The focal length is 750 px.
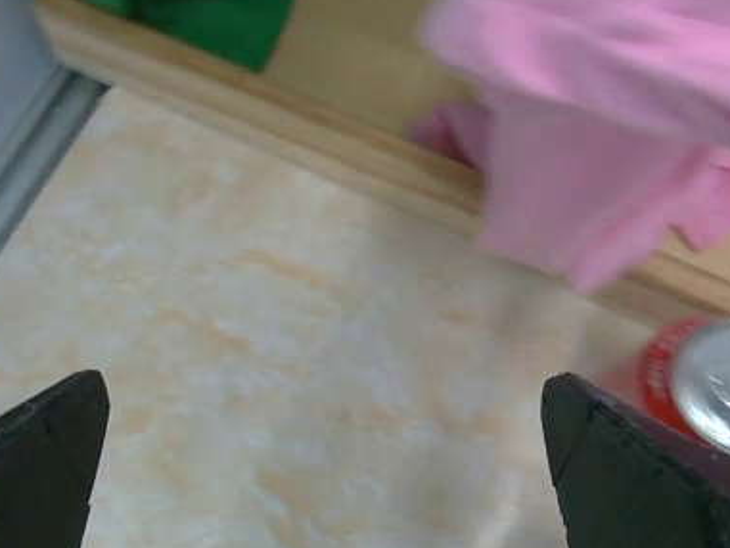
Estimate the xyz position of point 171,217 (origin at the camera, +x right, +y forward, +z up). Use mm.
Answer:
(-110, 420, 32)

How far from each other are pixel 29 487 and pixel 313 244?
31.8 cm

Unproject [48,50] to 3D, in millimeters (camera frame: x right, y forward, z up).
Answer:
(-197, 458, 139)

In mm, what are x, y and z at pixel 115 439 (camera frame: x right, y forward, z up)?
(-128, 373, -85)

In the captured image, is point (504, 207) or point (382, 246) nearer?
point (504, 207)

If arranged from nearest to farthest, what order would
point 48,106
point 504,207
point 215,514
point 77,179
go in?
point 504,207 < point 215,514 < point 77,179 < point 48,106

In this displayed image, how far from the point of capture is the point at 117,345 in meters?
0.39

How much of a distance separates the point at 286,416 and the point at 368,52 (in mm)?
228

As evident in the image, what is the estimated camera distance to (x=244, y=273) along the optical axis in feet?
1.35

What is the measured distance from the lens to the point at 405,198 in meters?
0.42

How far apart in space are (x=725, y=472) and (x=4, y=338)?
37.6 cm

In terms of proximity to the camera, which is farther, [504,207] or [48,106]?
[48,106]

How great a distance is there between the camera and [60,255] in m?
0.41

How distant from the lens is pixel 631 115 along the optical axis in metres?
0.13

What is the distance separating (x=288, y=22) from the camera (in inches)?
18.49

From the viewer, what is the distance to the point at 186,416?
38.1cm

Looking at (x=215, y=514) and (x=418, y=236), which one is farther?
(x=418, y=236)

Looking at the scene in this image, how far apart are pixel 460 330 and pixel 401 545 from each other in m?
0.12

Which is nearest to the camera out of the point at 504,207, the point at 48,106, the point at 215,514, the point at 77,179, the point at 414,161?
the point at 504,207

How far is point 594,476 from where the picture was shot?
0.12 meters

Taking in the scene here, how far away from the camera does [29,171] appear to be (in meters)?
0.43

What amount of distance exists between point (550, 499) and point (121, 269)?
25.8 cm

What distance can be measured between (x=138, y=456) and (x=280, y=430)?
0.07m
